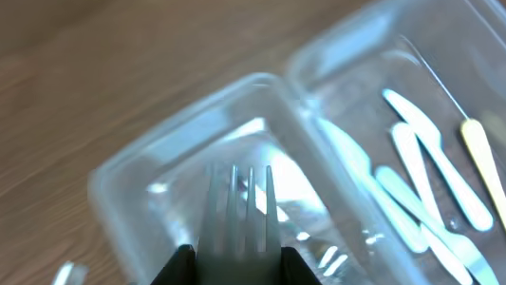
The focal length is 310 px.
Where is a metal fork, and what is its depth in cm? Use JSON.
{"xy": [237, 275], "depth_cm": 8.8}
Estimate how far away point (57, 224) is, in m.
0.358
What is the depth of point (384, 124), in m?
0.348
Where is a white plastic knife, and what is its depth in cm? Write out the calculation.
Pixel: (474, 209)
Edge pixels: (397, 93), (490, 228)
Apparent size = sqrt((490 - 397)**2 + (228 - 93)**2) = 164 px
Real size ~ 17.0 cm
Depth = focal length * real size / apparent size = 310 * 17.0 / 164 = 32.1 cm
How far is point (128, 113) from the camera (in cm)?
37.4
